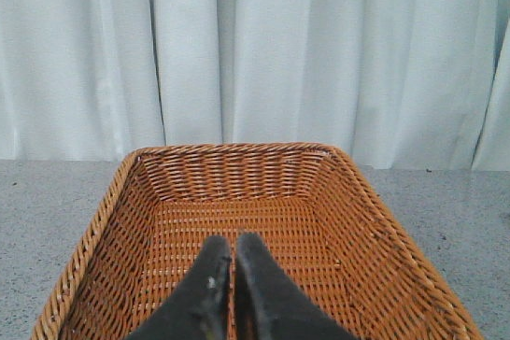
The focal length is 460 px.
**With 18 centimetres more along my pointing direction, would I still be short of the brown wicker basket near x=301, y=195? Answer yes or no.**
yes

**Quick one: lateral offset from the jaws to the brown wicker basket near x=301, y=195?**
right: 8.6 centimetres

